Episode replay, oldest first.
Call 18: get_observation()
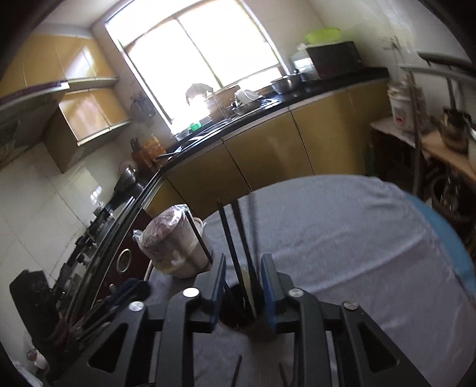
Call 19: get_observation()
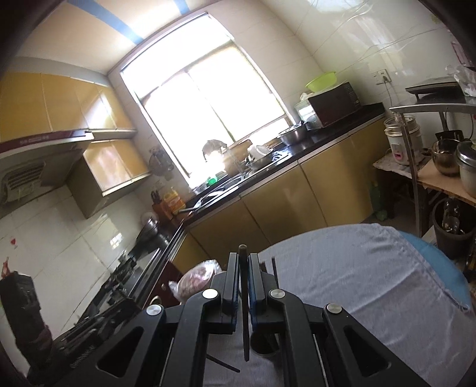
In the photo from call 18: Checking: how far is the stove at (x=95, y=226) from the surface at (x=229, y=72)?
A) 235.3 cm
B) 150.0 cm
B) 150.0 cm
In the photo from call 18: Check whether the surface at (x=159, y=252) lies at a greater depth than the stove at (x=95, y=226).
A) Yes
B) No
B) No
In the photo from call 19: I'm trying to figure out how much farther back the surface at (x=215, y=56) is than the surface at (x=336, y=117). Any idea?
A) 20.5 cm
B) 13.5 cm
A) 20.5 cm
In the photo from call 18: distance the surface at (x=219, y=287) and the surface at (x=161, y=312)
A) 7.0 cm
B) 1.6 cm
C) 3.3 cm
C) 3.3 cm
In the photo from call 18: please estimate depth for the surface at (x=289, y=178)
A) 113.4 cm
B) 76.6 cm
A) 113.4 cm
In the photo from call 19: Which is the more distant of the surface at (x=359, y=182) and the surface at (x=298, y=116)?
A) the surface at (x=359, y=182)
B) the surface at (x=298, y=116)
B) the surface at (x=298, y=116)
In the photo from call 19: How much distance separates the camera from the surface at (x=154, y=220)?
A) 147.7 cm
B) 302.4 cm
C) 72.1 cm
A) 147.7 cm
